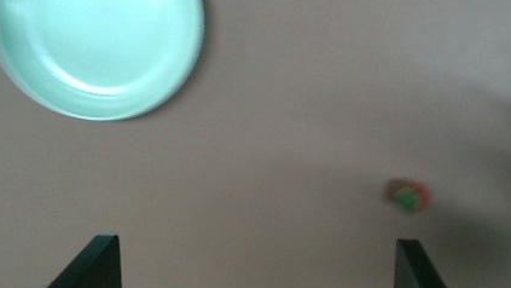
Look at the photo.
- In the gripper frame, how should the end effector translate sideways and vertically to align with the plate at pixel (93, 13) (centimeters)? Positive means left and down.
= [18.1, -10.8]
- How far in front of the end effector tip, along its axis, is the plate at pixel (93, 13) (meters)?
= 0.304
